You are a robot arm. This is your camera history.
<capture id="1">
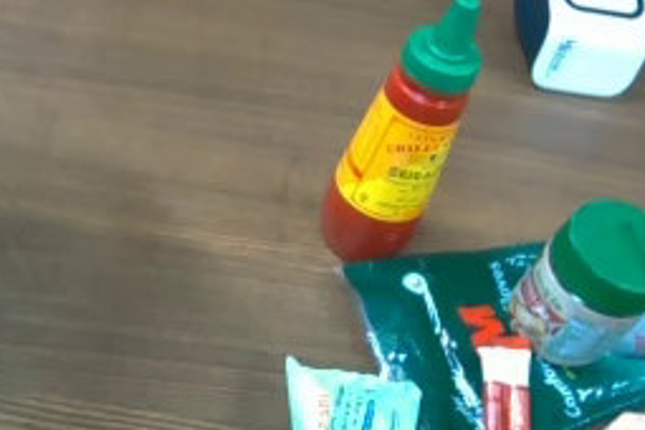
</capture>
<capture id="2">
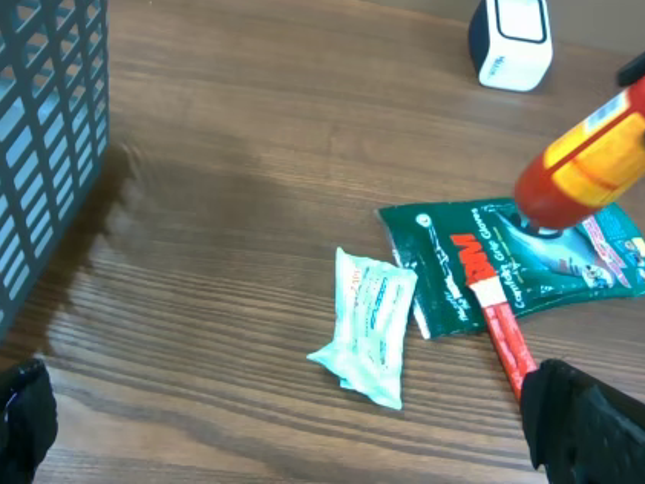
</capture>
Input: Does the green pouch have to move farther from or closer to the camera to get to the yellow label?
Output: closer
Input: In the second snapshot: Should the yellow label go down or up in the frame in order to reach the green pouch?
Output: down
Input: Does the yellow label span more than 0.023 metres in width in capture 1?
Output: yes
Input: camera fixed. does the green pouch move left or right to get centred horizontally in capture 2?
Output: left
